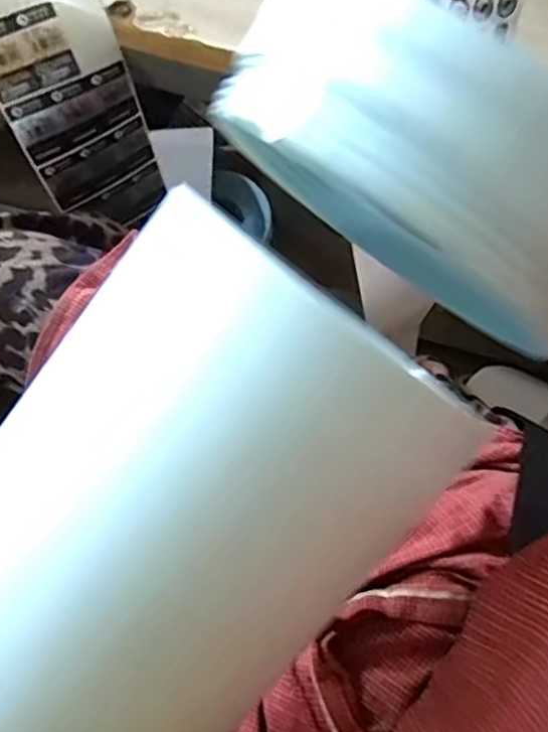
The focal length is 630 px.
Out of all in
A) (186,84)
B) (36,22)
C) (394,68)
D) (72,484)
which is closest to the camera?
(394,68)

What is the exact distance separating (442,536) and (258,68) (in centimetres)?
30.3

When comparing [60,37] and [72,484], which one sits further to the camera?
[60,37]

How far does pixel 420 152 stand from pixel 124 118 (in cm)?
40.6

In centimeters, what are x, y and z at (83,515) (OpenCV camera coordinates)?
(-10.9, 8.4, 36.1)

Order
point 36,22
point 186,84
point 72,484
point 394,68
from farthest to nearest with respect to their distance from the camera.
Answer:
1. point 186,84
2. point 36,22
3. point 72,484
4. point 394,68

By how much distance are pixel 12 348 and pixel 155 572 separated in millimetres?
189

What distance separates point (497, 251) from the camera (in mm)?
173

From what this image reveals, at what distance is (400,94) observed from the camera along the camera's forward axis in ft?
0.548

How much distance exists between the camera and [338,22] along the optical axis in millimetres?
176

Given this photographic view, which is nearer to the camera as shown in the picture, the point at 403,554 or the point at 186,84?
the point at 403,554

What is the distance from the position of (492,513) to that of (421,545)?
1.86 inches

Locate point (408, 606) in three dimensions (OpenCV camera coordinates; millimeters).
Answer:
(78, 140, 389)

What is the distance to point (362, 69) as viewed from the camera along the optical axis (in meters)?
0.170

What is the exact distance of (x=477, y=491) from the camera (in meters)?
0.411

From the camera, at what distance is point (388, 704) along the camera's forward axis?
14.80 inches

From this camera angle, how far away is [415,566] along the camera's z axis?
396 mm

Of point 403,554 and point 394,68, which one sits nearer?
point 394,68

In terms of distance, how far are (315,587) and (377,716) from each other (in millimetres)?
74

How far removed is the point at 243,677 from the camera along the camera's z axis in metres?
0.351

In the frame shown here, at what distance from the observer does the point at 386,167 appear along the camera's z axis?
168 millimetres

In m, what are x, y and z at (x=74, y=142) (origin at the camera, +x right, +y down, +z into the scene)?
(-0.164, -0.184, 0.501)

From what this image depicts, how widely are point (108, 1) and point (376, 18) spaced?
1.193ft
